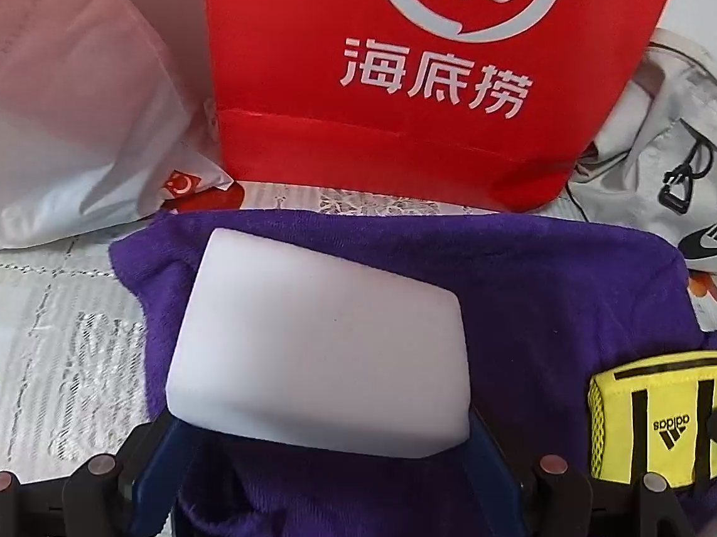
If this photo were mirrored left to right, would the part of the purple towel at pixel <521, 310> end up on the left half?
yes
Which side should I shove the purple towel at pixel <521, 310> from, left or right, so it slides out of the frame across the closer side edge?
left
